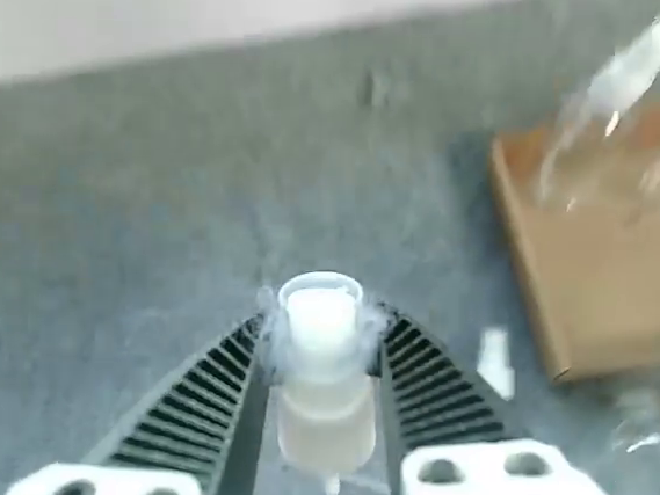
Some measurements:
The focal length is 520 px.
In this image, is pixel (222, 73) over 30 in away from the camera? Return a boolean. False
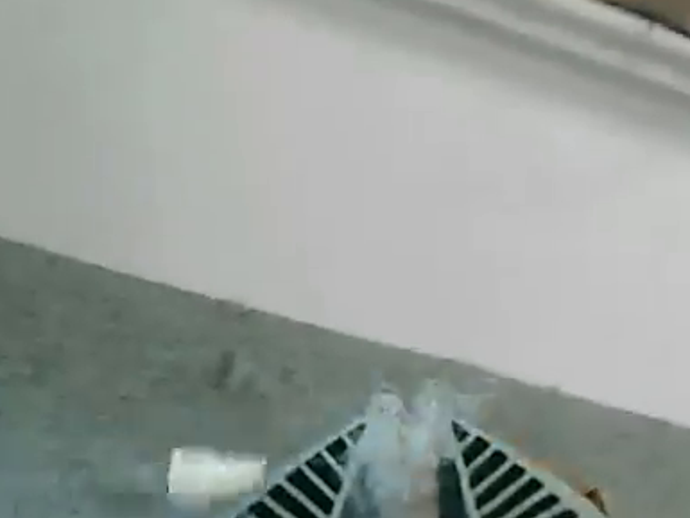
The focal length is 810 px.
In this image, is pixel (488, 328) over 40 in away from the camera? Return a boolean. False
